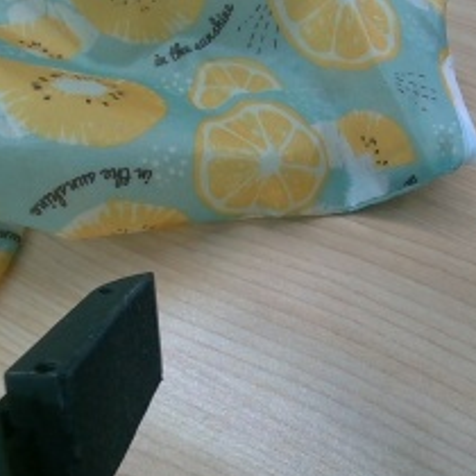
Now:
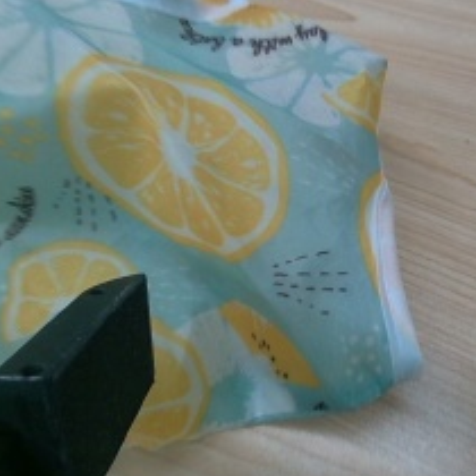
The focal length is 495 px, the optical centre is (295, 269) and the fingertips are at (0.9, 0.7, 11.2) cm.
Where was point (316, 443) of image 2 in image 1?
[392, 227]
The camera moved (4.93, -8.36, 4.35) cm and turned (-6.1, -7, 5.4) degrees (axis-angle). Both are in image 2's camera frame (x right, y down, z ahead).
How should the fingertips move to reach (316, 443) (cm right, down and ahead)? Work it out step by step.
Same point in image 1: (392, 227)
Lens distortion: small
Corrected for the turn = (392, 227) rotated by (6.1, 7, -5.4) degrees = (452, 159)
Parallax in y = 159 − 443 = -284 px
Pixels from centre = 159 − 269 = -110 px
Depth = (focal length × move down − pixels from centre × move ahead) ÷ parallax = (495 × (-8.36) − (-110) × 4.35) ÷ (-284) = (-4138.2 − (-478.5)) ÷ (-284) = -3659.7 ÷ (-284) = 12.9 cm
Right of the camera = (x − centre x) × depth ÷ focal length = (316 − 295) × 12.9 ÷ 495 = 0.5 cm
Down from the camera = (y − centre y) × depth ÷ focal length = (443 − 269) × 12.9 ÷ 495 = 4.5 cm
From the fingertips = (right, down, depth) − fingertips = (0.5, 4.5, 12.9) − (0.9, 0.7, 11.2) = (-0.4, 3.8, 1.7) cm
Between the fingers? no
